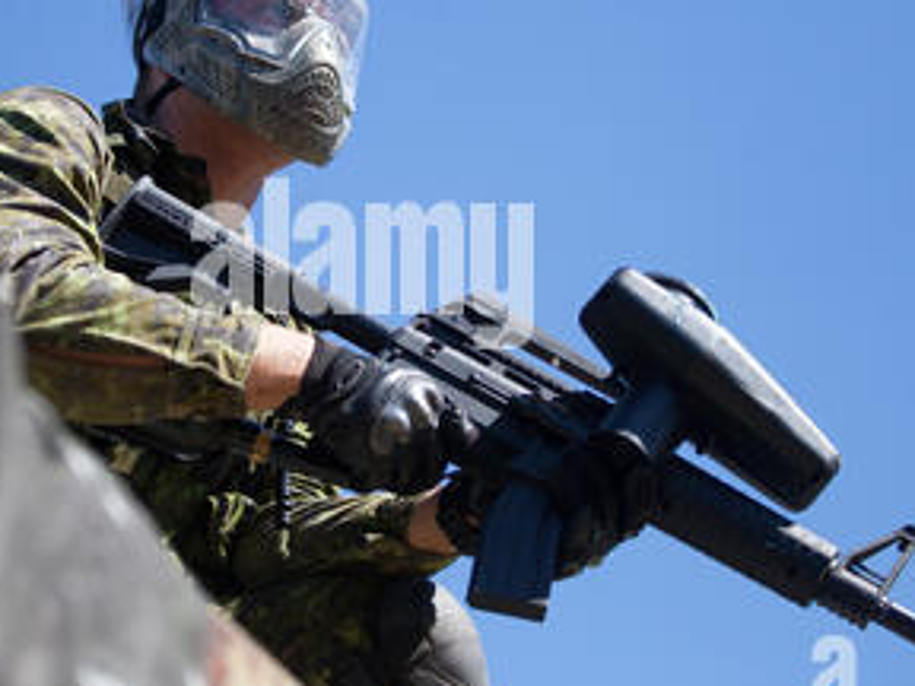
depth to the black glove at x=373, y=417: 194 cm
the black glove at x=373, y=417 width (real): 9 cm
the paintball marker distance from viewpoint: 214 cm
